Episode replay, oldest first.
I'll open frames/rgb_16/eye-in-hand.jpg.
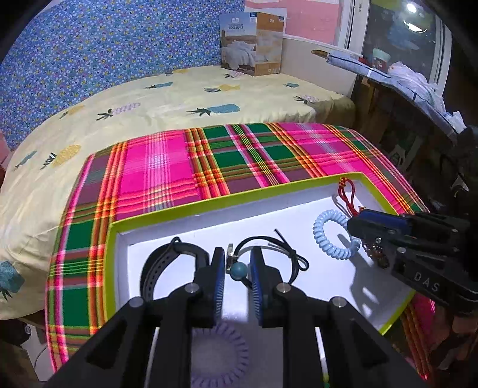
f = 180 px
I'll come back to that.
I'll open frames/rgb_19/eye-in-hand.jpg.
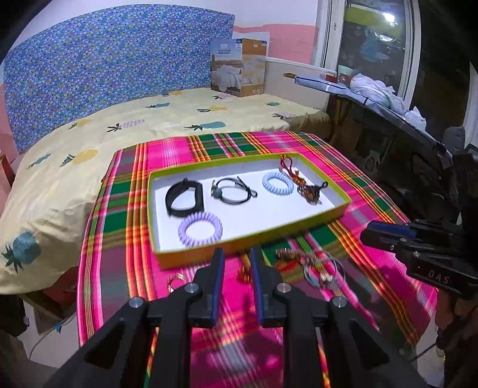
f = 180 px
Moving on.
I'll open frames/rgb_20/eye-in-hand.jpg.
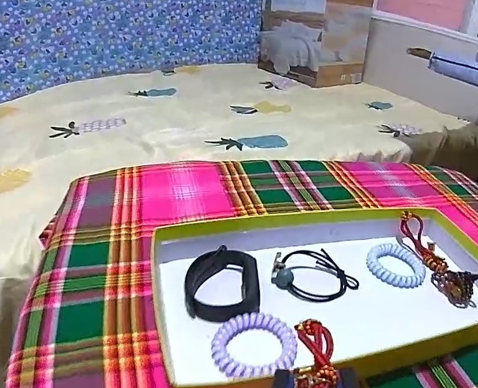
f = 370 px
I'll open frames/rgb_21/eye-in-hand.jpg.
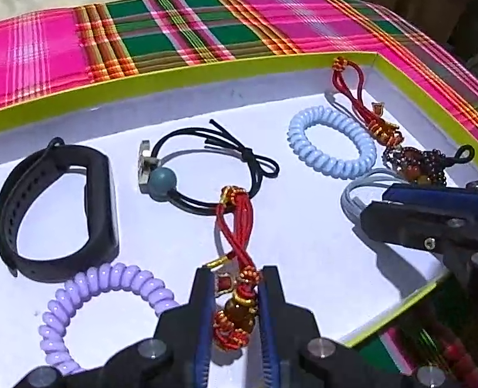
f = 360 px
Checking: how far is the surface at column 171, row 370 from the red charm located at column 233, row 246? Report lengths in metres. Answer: 0.075 m
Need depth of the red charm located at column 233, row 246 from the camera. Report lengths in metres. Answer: 0.146 m
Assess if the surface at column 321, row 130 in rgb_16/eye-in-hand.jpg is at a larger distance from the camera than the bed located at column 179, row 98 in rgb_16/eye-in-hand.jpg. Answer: no
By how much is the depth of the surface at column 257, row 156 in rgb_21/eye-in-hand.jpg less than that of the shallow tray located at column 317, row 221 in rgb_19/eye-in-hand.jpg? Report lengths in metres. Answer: 0.045 m
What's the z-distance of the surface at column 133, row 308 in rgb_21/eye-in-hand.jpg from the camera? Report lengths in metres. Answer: 0.128 m
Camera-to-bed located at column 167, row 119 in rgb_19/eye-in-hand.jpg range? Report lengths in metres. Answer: 0.763 m
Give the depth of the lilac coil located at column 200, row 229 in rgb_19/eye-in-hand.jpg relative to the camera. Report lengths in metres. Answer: 0.221 m
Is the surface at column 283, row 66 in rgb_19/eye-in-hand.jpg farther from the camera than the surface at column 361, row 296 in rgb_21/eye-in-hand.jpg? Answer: yes
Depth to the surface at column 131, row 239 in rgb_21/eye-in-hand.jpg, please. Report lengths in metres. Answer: 0.148 m
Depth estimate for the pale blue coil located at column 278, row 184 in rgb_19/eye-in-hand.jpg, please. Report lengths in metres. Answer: 0.307 m
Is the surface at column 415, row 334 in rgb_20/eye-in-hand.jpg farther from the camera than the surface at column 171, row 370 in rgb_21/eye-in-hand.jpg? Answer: yes
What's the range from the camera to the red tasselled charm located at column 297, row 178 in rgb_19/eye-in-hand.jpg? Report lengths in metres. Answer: 0.310 m
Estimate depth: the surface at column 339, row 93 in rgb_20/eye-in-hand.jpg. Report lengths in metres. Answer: 1.416 m
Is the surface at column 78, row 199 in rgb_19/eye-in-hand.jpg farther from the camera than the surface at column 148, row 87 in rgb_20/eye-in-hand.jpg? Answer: no
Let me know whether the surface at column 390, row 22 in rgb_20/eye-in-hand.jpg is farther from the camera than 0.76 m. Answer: yes
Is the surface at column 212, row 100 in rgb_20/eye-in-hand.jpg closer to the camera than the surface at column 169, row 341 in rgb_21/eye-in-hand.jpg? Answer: no
